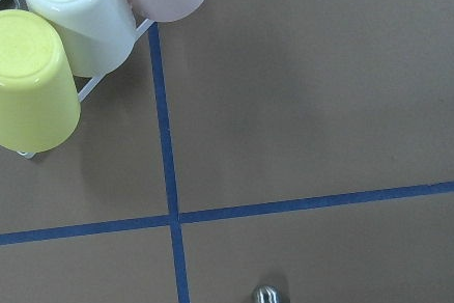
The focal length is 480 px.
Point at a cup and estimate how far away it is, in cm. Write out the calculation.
Position in the image: (27, 99)
Edges: (7, 11), (38, 151)
Span in pixels = sqrt((38 - 7)**2 + (151 - 11)**2) = 143 px
Actual span ~ 9.7 cm
Distance from the camera = focal length * actual span / span in pixels = 480 * 9.7 / 143 = 32.6 cm
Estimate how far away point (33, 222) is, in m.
0.443
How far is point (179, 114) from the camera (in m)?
0.449
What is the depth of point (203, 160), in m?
0.445
